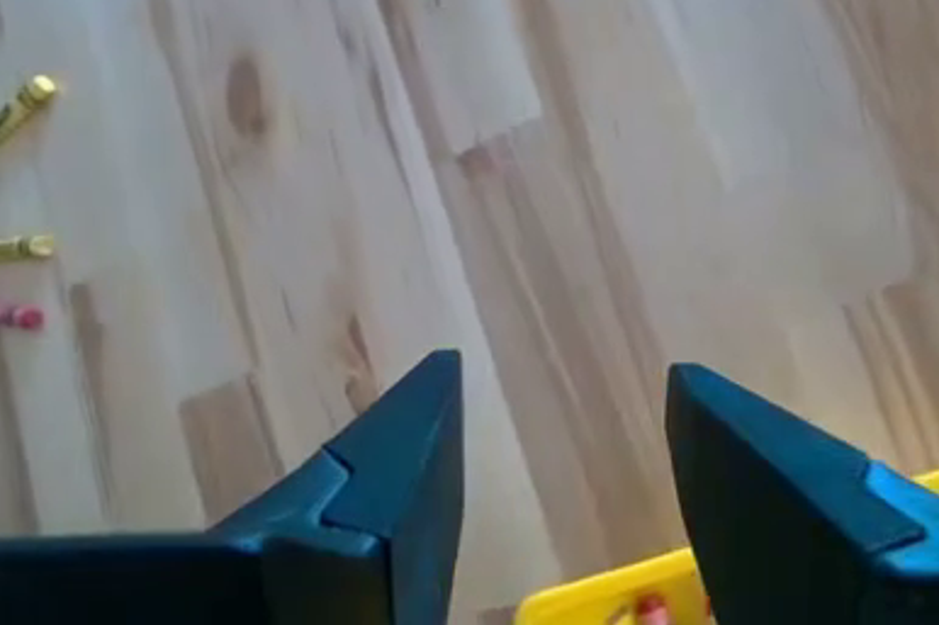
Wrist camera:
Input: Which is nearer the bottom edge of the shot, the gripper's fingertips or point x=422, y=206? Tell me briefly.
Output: The gripper's fingertips are nearer the bottom of the shot than point x=422, y=206.
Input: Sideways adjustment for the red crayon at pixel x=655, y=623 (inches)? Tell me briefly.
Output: Should be 1.2 inches to the right.
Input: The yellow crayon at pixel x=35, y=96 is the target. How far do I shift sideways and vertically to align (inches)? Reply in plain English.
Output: Needs 8.6 inches to the left and 0.0 inches up to point at the yellow crayon at pixel x=35, y=96.
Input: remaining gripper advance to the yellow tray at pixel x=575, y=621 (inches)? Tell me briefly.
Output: 2.4 inches more.
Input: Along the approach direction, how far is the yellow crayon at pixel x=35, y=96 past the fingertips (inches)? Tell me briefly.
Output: 9.8 inches in the pointing direction.
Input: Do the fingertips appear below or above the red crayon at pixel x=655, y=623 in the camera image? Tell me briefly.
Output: The fingertips appear above the red crayon at pixel x=655, y=623 in the camera image.
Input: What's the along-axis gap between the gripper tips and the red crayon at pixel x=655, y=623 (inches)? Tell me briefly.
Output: Looks like 3.0 inches.
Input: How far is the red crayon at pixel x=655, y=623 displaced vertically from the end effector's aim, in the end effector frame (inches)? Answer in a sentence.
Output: Jog 4.7 inches down.
